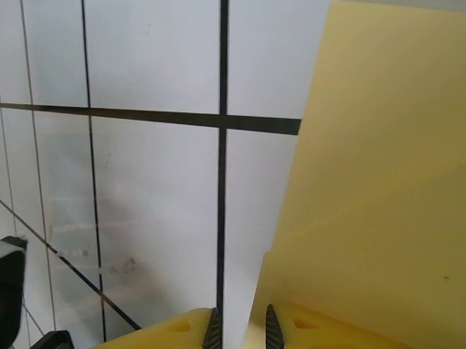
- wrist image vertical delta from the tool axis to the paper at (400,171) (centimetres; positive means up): 5
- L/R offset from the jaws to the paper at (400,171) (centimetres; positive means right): 3
